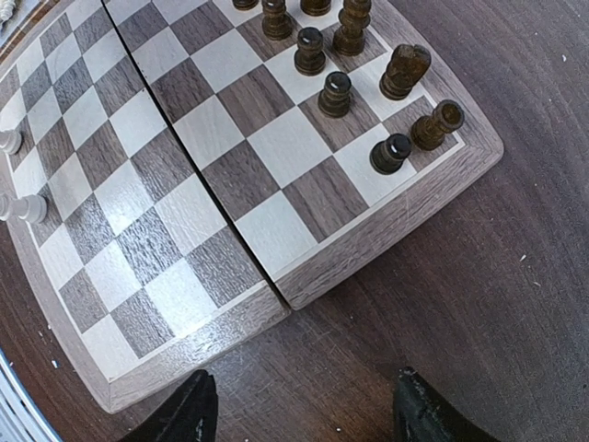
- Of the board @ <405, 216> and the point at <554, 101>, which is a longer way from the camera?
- Between the board @ <405, 216> and the point at <554, 101>, the one lying at greater depth is the point at <554, 101>.
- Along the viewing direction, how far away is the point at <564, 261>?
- The point at <564, 261> has a depth from the camera of 165 mm.
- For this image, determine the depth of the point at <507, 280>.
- The range from the camera to the point at <507, 280> is 166 mm.
